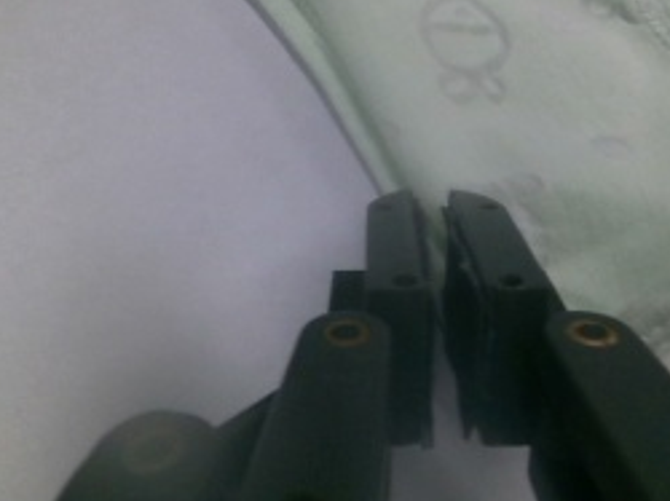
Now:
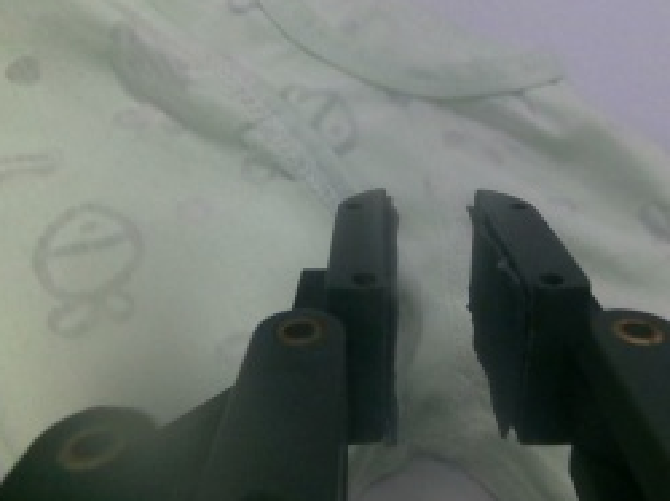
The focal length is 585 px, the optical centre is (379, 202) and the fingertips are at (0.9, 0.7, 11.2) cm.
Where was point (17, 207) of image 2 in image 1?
out of view
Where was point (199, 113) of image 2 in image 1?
out of view
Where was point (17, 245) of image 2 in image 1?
[405, 8]
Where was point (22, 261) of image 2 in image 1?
[411, 23]
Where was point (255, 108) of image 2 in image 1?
out of view
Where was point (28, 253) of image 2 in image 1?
[414, 18]
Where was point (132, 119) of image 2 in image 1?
out of view
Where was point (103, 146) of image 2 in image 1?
out of view
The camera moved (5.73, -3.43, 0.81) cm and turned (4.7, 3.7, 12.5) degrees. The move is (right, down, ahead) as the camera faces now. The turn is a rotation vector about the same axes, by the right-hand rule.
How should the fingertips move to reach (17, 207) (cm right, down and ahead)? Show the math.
Match in image 1: out of view, so can't triangulate
Depth by eye ≈ 10.8 cm
Right of the camera = (x − centre x) × depth ÷ focal length = (17 − 379) × 10.8 ÷ 585 = -6.7 cm
Down from the camera = (y − centre y) × depth ÷ focal length = (207 − 202) × 10.8 ÷ 585 = 0.1 cm
From the fingertips = (right, down, depth) − fingertips = (-6.7, 0.1, 10.8) − (0.9, 0.7, 11.2) = (-7.6, -0.6, -0.4) cm
Is that point where the fingertips would close? no
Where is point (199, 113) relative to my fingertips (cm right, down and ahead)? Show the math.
Match in image 1: out of view, so can't triangulate
Depth by eye ≈ 13.5 cm
Right of the camera = (x − centre x) × depth ÷ focal length = (199 − 379) × 13.5 ÷ 585 = -4.2 cm
Down from the camera = (y − centre y) × depth ÷ focal length = (113 − 202) × 13.5 ÷ 585 = -2.1 cm
From the fingertips = (right, down, depth) − fingertips = (-4.2, -2.1, 13.5) − (0.9, 0.7, 11.2) = (-5.1, -2.8, 2.3) cm
Is that point where the fingertips would close? no
